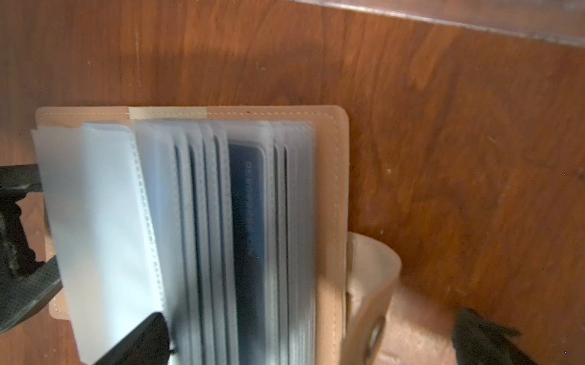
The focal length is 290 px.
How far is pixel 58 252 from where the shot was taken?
0.129 metres

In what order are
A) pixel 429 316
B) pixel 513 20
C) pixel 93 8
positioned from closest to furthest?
pixel 513 20, pixel 429 316, pixel 93 8

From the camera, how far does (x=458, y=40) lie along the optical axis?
0.257 ft

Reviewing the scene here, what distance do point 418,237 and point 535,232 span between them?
0.033 m

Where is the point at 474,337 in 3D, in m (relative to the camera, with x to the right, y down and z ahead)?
(0.057, 0.045, 0.088)

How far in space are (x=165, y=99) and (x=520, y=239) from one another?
0.455 feet

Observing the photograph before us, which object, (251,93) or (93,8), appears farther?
(93,8)

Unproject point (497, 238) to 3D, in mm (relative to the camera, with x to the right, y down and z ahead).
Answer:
(63, 16, 84)

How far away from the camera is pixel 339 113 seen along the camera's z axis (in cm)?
9.5

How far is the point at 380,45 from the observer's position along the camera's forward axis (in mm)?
87

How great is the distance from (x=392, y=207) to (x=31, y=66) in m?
0.192

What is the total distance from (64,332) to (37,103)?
126 millimetres

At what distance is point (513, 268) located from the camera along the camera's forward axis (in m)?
0.084

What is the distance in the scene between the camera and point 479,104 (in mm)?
79

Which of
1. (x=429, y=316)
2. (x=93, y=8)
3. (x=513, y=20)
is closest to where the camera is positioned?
(x=513, y=20)

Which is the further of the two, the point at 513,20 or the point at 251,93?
the point at 251,93

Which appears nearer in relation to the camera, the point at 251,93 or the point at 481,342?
the point at 481,342

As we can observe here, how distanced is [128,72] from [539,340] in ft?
0.593

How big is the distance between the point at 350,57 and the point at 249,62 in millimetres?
38

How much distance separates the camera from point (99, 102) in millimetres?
143

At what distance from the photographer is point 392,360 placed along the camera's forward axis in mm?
106

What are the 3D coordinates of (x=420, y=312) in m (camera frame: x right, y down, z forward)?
(0.044, 0.041, 0.099)

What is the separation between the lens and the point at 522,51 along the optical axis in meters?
0.073
